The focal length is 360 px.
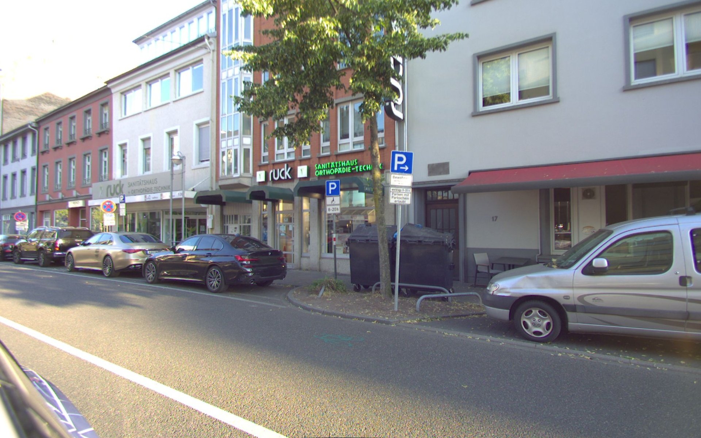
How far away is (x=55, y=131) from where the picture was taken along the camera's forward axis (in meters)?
26.4

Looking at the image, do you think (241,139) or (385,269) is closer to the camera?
(385,269)

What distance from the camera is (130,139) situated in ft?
66.9

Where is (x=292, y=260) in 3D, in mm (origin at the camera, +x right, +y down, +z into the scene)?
(-2216, 1746, 15420)

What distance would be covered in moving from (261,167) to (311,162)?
252cm

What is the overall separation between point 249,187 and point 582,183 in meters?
11.5

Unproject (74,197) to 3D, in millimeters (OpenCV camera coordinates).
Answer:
(-17607, -1296, 23700)

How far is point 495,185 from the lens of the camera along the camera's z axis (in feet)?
25.7

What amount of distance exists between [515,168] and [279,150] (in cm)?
852

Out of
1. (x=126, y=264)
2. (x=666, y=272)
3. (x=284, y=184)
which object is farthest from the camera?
(x=284, y=184)

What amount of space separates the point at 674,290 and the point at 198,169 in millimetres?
16763

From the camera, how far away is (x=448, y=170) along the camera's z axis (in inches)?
409

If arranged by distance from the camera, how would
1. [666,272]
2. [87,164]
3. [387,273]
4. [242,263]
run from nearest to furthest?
[666,272]
[387,273]
[242,263]
[87,164]

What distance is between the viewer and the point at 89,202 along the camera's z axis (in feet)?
65.7

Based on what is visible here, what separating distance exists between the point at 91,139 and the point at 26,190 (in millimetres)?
11681

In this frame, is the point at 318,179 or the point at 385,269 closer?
the point at 385,269

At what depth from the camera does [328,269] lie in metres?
12.6

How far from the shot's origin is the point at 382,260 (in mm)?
8516

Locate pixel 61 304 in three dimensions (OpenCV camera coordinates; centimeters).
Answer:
(-559, 167, 718)

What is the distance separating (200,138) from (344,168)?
8701 millimetres

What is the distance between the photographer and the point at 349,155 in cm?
1227

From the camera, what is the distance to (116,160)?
21.2 metres

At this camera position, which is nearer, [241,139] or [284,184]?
[284,184]
